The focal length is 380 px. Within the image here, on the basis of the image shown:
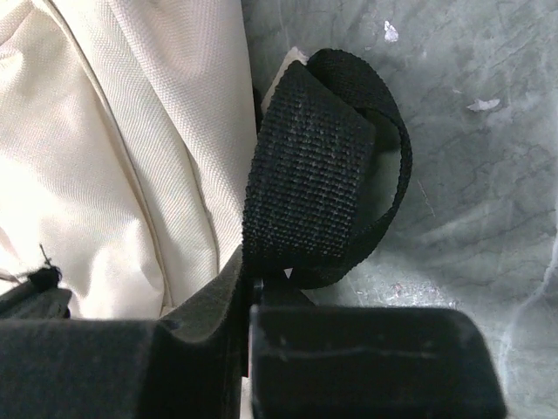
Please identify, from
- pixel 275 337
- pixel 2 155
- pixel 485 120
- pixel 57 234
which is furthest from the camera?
pixel 57 234

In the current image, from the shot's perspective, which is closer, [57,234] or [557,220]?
[557,220]

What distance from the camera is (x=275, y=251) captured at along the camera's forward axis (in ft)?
0.349

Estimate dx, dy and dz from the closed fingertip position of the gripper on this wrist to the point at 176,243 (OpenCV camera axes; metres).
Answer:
(-0.038, -0.003, 0.019)

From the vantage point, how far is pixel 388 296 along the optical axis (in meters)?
0.145

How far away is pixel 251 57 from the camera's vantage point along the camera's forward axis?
154mm

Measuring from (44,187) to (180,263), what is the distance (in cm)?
6.7

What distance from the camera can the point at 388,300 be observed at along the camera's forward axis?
0.478 feet

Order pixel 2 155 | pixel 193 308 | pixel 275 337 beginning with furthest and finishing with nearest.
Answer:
pixel 2 155 > pixel 193 308 > pixel 275 337

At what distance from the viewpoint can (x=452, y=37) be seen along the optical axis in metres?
0.105

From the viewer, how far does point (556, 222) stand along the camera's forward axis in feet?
0.335

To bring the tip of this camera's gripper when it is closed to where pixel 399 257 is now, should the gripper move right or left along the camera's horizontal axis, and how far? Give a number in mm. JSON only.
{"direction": "right", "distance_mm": 51}

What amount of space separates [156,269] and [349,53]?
4.87 inches

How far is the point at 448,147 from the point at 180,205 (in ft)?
0.333

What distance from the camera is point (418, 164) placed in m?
0.122

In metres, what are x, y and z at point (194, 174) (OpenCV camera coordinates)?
(-0.033, -0.014, 0.149)

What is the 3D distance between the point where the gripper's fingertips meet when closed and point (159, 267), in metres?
0.055

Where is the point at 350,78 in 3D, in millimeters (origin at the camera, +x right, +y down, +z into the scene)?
(21, -38, 110)

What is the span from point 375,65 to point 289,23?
1.50 inches

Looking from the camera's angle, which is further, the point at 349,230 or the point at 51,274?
the point at 51,274

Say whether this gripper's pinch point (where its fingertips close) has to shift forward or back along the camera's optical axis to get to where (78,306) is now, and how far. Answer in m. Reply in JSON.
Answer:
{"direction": "forward", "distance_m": 0.057}

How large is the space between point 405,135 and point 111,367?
107 millimetres

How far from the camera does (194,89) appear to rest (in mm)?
124

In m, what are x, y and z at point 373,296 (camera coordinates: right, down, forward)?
(0.037, 0.034, 0.150)

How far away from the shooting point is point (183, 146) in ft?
0.470

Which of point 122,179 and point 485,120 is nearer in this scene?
point 485,120

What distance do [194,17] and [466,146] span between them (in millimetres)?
94
